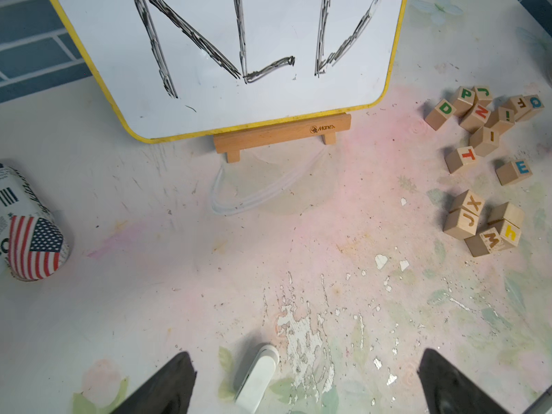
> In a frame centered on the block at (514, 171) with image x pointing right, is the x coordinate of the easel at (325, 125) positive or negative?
negative
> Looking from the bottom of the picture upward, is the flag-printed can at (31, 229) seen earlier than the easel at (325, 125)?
yes
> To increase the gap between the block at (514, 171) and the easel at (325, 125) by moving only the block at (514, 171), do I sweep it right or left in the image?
right
